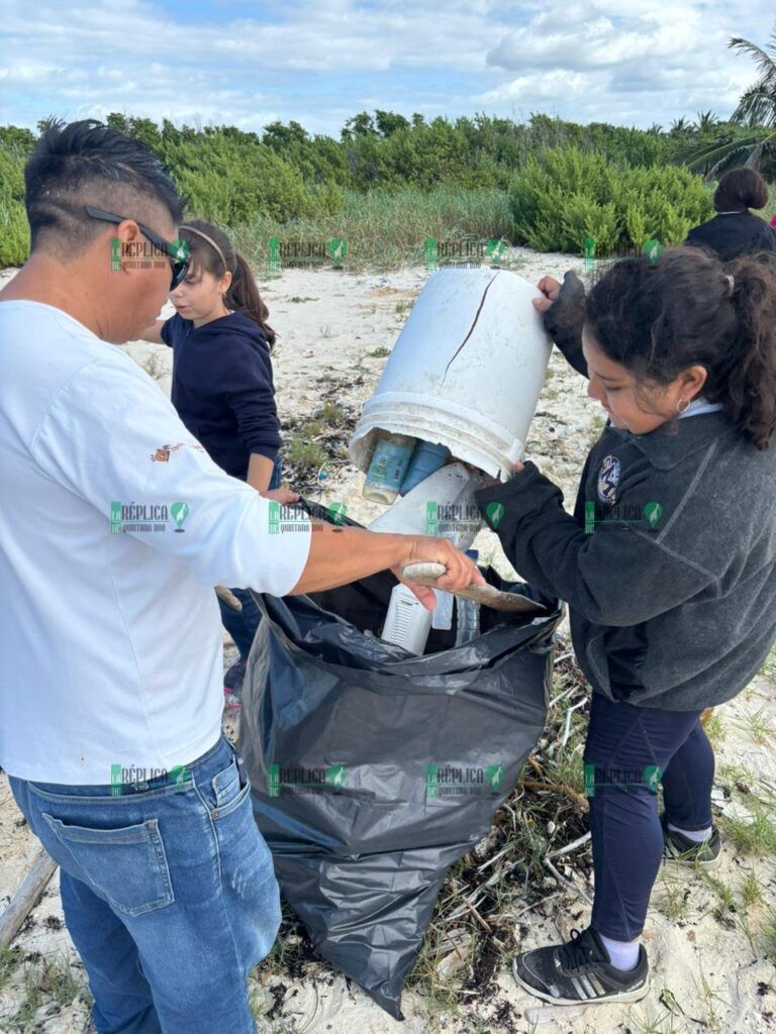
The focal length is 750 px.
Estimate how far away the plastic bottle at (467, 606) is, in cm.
173.0
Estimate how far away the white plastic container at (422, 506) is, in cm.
151.0
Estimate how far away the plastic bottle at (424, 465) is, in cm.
154.2
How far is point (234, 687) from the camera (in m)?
2.463
